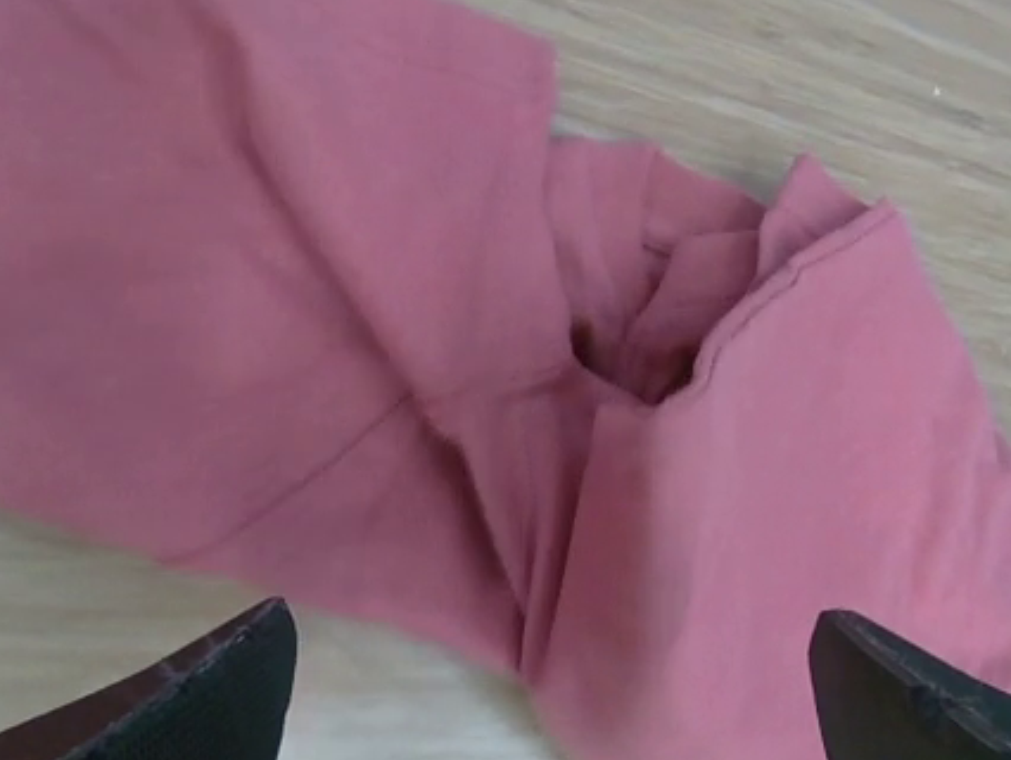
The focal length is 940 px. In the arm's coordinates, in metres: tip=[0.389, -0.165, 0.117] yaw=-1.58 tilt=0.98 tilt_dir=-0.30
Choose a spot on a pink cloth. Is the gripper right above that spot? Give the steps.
Pink cloth: pixel (224, 269)
Where the gripper would land: (414, 598)
Offset right in the image ~ -0.046 m
Offset up in the image ~ 0.080 m
Image right, in the arm's axes = (cos(yaw), sin(yaw)) = (cos(-1.58), sin(-1.58)) = (-0.009, -1.000)
Image up, in the arm's axes = (-sin(yaw), cos(yaw)) = (1.000, -0.009)
Move = offset right * image right + offset up * image up = -0.046 * (-0.009, -1.000) + 0.080 * (1.000, -0.009) = (0.080, 0.045) m
Target = tip + move = (0.389, -0.165) + (0.080, 0.045) = (0.469, -0.120) m
Distance to move = sqrt(0.080**2 + 0.045**2) = 0.092 m
Lined up (within 0.02 m)? 0.092 >= 0.02, so no
